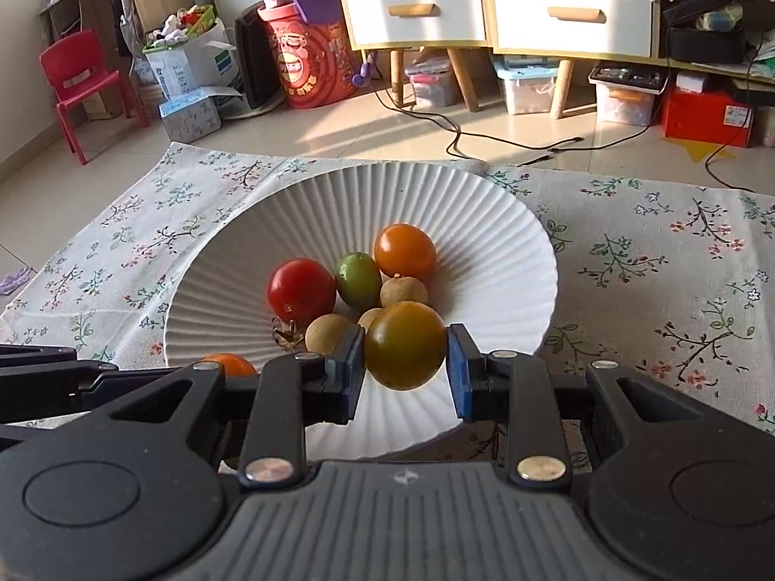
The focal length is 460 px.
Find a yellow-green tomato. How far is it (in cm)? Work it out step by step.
Location: (406, 339)
Opposite edges: (405, 301), (405, 390)
Apparent size = 390 - 301 = 89 px
Actual size: about 2.8 cm
Distance from the camera = focal length * actual size / apparent size = 460 * 2.8 / 89 = 14.5 cm
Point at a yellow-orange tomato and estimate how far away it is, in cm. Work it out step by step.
Location: (402, 250)
Opposite edges: (374, 247), (435, 254)
Apparent size = sqrt((435 - 374)^2 + (254 - 247)^2) = 61 px
Actual size: about 3.4 cm
Distance from the camera = focal length * actual size / apparent size = 460 * 3.4 / 61 = 25.6 cm
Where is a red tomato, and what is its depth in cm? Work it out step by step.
Location: (303, 286)
Opposite edges: (271, 307), (331, 274)
Apparent size = sqrt((331 - 271)^2 + (307 - 274)^2) = 68 px
Actual size: about 3.7 cm
Distance from the camera = focal length * actual size / apparent size = 460 * 3.7 / 68 = 25.0 cm
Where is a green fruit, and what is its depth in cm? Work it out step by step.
Location: (358, 275)
Opposite edges: (337, 289), (380, 274)
Apparent size = sqrt((380 - 337)^2 + (289 - 274)^2) = 46 px
Actual size: about 2.4 cm
Distance from the camera = focal length * actual size / apparent size = 460 * 2.4 / 46 = 24.0 cm
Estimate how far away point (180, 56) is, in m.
1.340
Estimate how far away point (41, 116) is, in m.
1.766
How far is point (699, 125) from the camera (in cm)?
88.1
